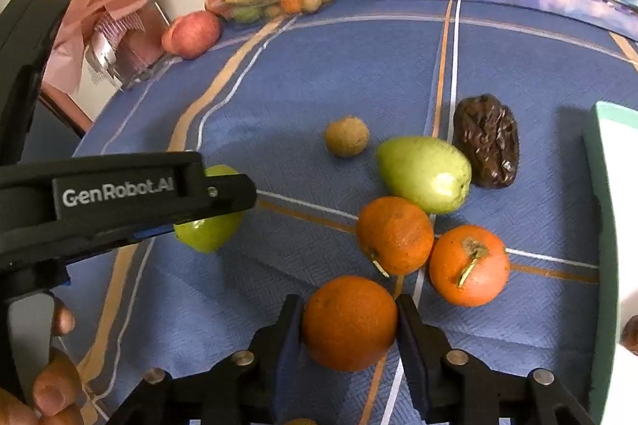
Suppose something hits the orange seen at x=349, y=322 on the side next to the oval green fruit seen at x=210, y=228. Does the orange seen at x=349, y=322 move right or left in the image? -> Right.
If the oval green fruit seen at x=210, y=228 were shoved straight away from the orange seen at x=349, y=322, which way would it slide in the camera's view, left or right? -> Left.
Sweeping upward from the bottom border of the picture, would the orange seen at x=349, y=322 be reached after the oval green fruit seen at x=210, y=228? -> No.
